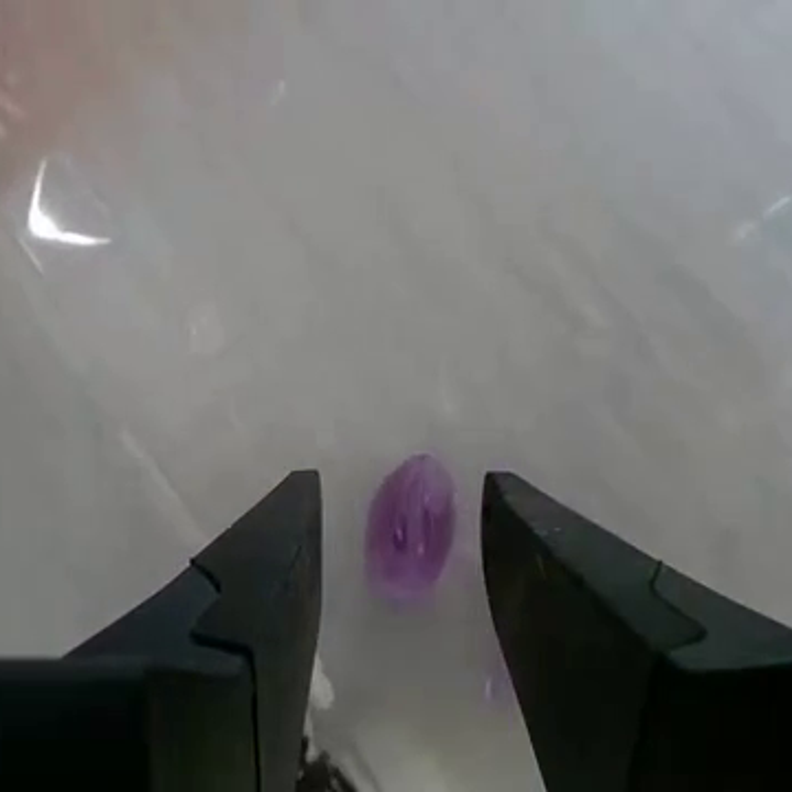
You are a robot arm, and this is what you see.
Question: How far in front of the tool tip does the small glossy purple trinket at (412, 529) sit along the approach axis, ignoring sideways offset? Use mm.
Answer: 16 mm

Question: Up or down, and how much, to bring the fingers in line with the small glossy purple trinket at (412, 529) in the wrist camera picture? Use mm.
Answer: 12 mm down

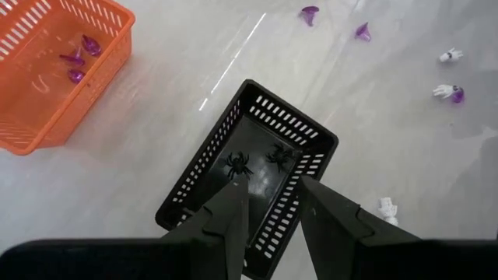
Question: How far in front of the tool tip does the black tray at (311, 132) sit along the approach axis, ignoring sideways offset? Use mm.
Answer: 154 mm

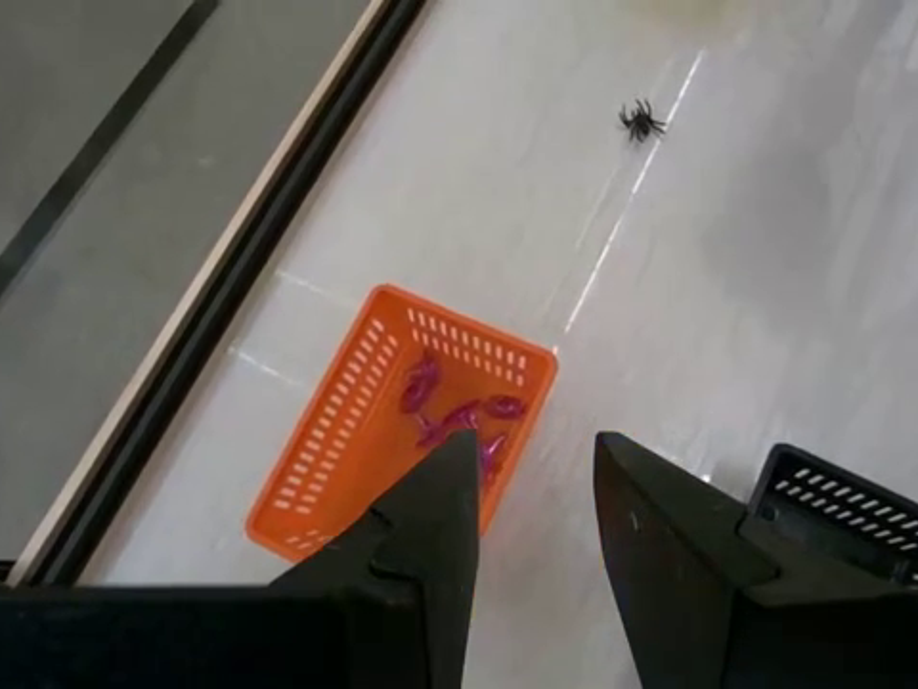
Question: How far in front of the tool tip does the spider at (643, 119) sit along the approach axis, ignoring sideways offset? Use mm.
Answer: 365 mm

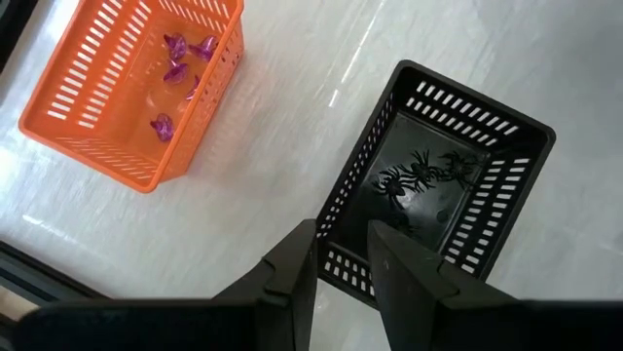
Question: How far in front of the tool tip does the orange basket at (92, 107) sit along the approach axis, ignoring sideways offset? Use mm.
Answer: 170 mm

